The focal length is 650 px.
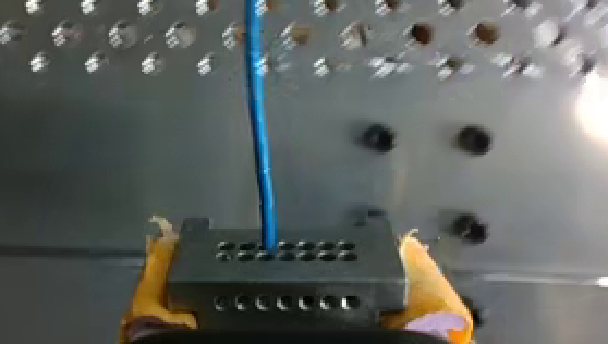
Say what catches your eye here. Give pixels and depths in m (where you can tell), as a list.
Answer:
- connector (286, 273): 0.115 m
- blue cable (256, 88)

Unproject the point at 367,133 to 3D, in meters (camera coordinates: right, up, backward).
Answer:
(0.021, 0.013, -0.221)

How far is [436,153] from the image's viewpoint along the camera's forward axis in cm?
22.0

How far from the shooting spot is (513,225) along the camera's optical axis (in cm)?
22.2

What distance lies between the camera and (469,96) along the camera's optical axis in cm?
21.6

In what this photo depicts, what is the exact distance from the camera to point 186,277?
0.377ft

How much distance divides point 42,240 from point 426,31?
6.07 inches

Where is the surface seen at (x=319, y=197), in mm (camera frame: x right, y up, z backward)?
(5, -9, -226)

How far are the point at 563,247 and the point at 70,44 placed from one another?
18.0 centimetres

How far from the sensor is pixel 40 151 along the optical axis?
0.232 meters

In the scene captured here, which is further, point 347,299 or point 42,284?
point 42,284

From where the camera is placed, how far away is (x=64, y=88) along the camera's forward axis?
0.227m

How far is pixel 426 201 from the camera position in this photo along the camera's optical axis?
0.223 m

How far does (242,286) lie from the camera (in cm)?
11.3

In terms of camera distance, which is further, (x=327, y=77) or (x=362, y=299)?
(x=327, y=77)

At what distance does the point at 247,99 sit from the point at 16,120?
84 mm

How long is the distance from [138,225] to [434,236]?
10.4 centimetres

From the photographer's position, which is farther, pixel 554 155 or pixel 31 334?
pixel 31 334
